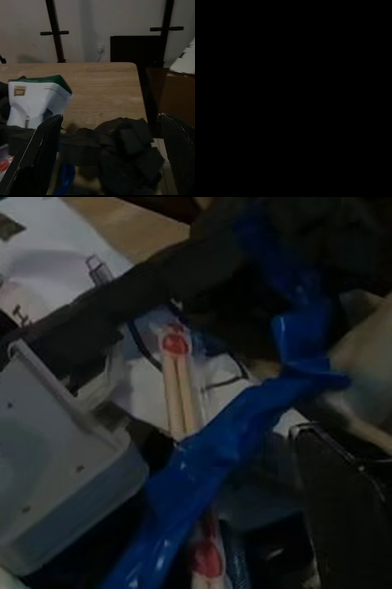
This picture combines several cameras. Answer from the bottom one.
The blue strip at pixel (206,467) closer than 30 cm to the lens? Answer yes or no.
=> yes
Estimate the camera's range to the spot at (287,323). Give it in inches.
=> Roughly 10 in from the viewpoint.
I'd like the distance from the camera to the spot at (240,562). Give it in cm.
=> Depth: 20 cm.
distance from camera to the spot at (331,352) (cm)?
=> 32 cm, roughly.
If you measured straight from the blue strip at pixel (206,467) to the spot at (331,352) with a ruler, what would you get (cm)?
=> 14 cm
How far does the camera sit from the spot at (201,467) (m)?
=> Somewhere near 0.20 m.
